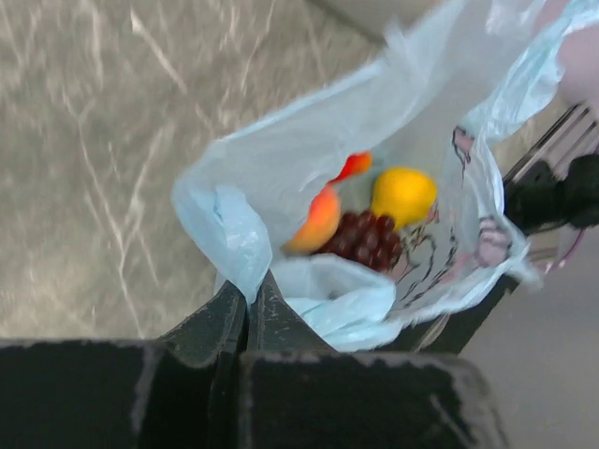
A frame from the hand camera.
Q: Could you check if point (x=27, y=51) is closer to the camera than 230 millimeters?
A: nope
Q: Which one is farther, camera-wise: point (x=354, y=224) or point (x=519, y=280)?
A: point (x=519, y=280)
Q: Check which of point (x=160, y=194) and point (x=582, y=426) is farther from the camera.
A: point (x=582, y=426)
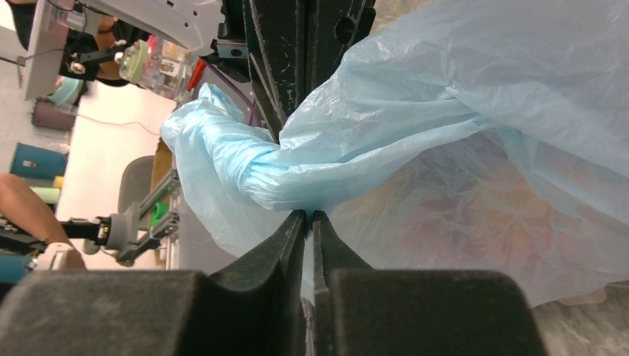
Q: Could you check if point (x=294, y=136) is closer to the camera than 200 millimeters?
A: yep
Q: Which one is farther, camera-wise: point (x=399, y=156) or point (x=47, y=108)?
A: point (x=47, y=108)
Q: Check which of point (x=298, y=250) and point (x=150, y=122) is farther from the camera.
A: point (x=150, y=122)
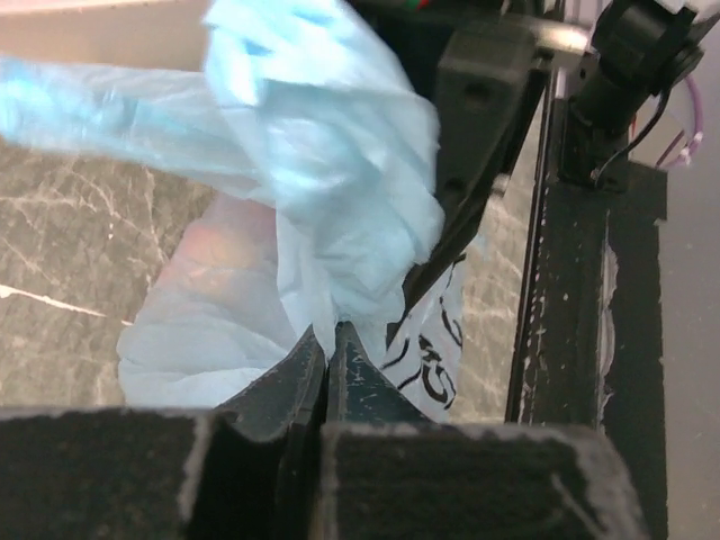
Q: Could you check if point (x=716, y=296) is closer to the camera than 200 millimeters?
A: nope
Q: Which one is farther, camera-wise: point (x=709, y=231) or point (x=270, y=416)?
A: point (x=709, y=231)
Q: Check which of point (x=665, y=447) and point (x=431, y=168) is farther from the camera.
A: point (x=665, y=447)
